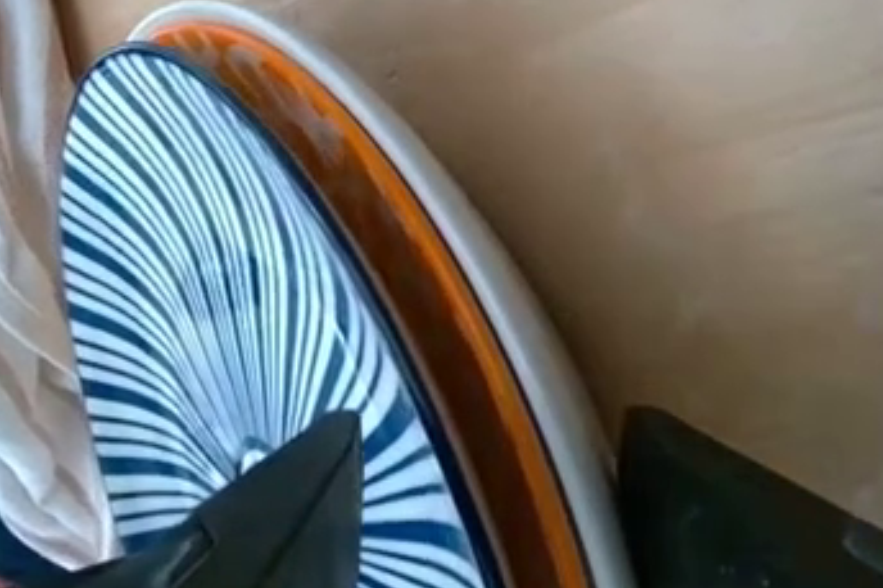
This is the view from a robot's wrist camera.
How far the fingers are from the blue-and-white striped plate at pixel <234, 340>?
Approximately 77 mm
